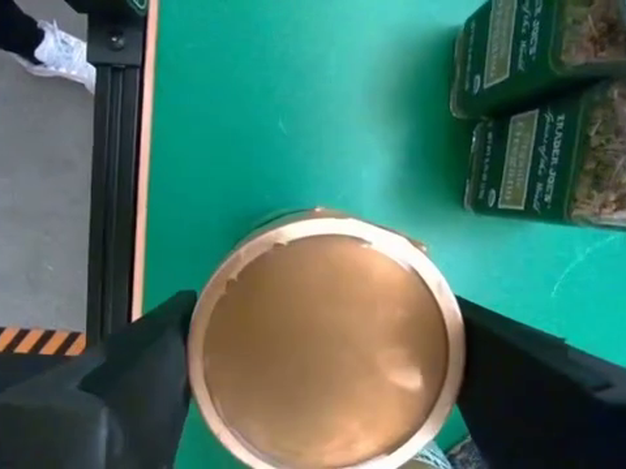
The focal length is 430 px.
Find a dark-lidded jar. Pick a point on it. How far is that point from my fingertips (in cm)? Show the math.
Where the fingertips would meet: at (314, 308), depth ≈ 10.9 cm
Dark-lidded jar: at (581, 162), depth ≈ 11.6 cm
Forward = object depth - fingertip depth = 11.6 - 10.9 = 0.7 cm
Right of the fingertips ≈ 7.5 cm
Down from the fingertips ≈ -3.9 cm
Total distance = sqrt(forward^2 + right^2 + down^2) = sqrt(0.7^2 + 7.5^2 + (-3.9)^2) = 8.5 cm
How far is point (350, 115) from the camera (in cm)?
18.7
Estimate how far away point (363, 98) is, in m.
0.19
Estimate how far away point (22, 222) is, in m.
1.05
